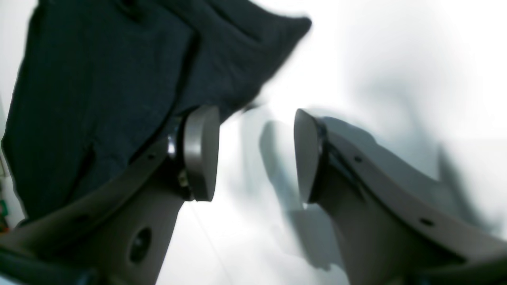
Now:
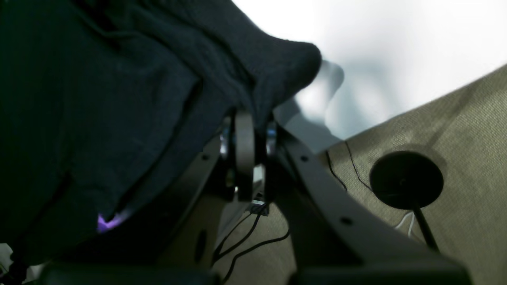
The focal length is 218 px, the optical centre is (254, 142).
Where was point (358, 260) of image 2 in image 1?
on the gripper
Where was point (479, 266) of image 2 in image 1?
out of view
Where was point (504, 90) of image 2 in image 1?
out of view
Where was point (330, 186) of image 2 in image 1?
on the gripper
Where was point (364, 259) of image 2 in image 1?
on the gripper
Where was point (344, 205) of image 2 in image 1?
on the gripper
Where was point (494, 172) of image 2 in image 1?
out of view
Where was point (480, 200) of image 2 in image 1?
out of view
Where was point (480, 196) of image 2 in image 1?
out of view
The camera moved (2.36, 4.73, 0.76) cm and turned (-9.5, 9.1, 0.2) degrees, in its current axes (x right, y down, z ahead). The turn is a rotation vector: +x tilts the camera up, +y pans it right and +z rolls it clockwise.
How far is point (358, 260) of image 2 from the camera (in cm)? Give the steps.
In image 1: it moves with the camera, so can't triangulate
Depth ≈ 4.6 cm
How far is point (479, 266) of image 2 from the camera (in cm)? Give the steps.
In image 1: out of view, so can't triangulate
Depth ≈ 77.1 cm
